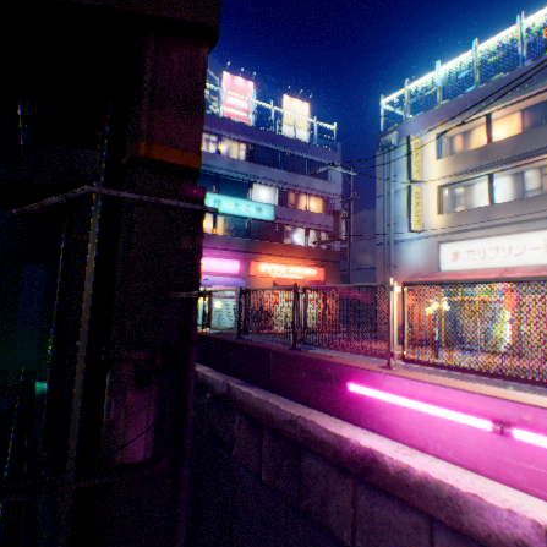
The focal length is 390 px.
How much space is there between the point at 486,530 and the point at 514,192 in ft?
59.2

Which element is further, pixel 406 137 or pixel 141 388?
pixel 406 137

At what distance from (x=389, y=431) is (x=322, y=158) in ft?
102

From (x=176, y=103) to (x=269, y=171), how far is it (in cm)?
2303

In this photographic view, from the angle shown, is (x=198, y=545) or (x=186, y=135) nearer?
(x=186, y=135)

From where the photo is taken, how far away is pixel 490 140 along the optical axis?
18.7 m

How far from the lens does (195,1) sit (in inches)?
320

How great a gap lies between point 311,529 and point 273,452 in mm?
1298

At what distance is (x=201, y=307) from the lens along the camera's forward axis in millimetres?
31122

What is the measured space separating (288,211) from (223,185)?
222 inches

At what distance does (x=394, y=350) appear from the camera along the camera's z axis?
580 centimetres

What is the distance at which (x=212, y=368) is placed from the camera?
9.97 m

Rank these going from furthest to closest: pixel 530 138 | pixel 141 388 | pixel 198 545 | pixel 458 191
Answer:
pixel 458 191 → pixel 530 138 → pixel 198 545 → pixel 141 388

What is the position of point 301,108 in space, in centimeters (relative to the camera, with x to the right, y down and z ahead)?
(263, -1529, 3512)

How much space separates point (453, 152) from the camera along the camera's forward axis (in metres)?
20.5

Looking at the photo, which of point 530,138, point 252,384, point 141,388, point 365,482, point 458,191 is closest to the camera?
point 365,482

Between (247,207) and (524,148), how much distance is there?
18565mm

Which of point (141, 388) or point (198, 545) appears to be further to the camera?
point (198, 545)

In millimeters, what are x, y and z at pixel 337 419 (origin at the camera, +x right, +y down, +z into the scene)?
(942, 2106, 5812)

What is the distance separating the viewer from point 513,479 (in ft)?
12.4

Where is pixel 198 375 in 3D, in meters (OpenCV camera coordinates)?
(-1.78, 2.42, 9.71)

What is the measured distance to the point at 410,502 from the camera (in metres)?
4.17

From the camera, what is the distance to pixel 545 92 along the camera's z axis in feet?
52.7
